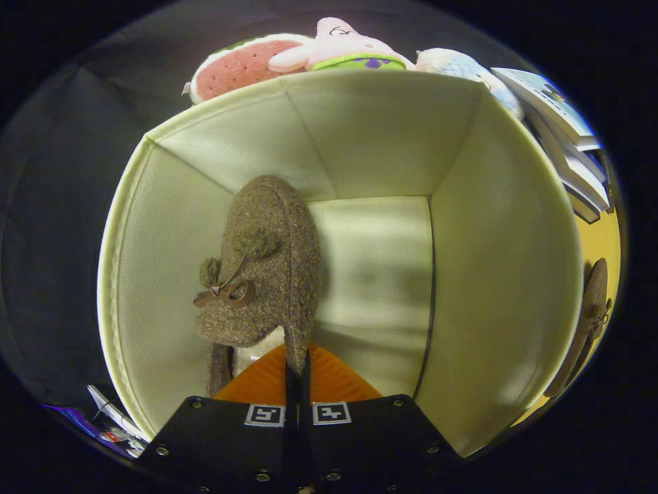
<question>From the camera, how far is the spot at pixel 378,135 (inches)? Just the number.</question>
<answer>4.6</answer>
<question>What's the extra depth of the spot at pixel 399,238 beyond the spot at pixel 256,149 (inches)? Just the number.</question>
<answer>3.2</answer>
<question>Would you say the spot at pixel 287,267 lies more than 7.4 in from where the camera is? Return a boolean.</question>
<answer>false</answer>
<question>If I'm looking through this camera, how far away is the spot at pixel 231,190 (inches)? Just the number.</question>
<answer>7.0</answer>
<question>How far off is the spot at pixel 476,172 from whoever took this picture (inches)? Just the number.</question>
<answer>4.1</answer>
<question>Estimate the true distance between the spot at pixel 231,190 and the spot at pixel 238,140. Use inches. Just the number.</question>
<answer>2.9</answer>
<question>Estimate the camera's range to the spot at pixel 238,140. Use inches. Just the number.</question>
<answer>4.5</answer>
